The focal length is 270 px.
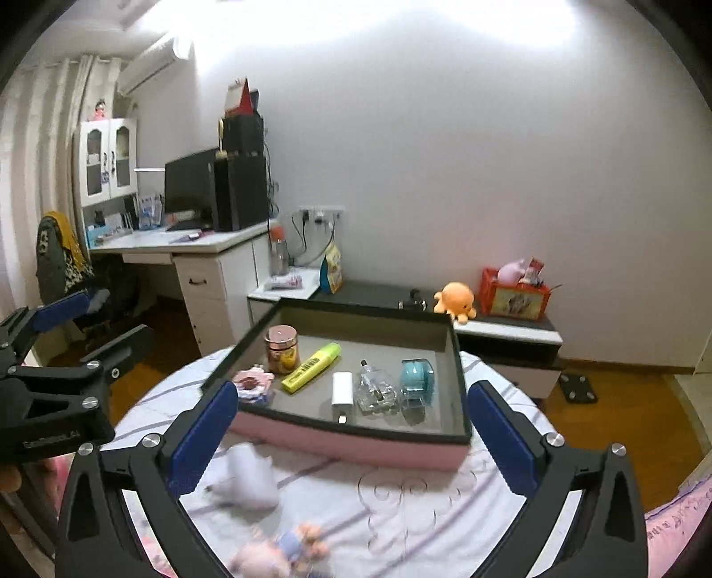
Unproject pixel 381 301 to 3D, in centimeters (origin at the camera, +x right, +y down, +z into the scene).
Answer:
(14.3, -1.5, 124.1)

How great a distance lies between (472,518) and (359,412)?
175 mm

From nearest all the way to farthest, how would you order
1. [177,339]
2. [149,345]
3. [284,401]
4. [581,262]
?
[149,345] → [284,401] → [581,262] → [177,339]

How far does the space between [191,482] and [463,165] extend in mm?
1366

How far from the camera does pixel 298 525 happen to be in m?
0.18

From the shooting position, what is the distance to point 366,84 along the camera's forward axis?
1.01m

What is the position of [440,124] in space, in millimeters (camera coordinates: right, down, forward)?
(418, -838, 1021)

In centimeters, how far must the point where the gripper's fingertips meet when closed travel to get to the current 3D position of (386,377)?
20.7

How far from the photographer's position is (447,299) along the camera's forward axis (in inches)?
43.21

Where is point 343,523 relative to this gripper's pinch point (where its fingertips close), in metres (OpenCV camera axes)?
(-0.007, 0.152, 0.052)

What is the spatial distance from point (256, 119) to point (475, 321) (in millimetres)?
1403

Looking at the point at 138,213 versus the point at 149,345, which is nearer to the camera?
the point at 149,345

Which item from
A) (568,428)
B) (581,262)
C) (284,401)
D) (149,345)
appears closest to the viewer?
(149,345)

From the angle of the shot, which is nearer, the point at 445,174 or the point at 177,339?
the point at 445,174

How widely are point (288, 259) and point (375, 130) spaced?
839 millimetres

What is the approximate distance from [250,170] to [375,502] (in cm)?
136.3

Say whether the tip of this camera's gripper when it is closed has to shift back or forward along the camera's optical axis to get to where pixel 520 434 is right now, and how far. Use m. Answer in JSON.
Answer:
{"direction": "back", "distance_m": 0.063}

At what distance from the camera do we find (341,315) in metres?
0.43

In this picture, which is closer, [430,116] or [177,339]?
[430,116]

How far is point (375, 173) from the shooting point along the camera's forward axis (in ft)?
3.96

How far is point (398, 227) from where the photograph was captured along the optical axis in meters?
1.30

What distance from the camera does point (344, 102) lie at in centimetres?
107.8

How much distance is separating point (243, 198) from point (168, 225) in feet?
3.01

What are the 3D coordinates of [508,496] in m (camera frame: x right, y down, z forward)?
(0.153, 0.185, 0.183)

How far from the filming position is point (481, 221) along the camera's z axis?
3.839ft

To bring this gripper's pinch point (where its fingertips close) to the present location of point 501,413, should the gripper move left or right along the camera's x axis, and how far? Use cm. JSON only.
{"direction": "right", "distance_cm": 5.1}

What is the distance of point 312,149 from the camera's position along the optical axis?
1.23 metres
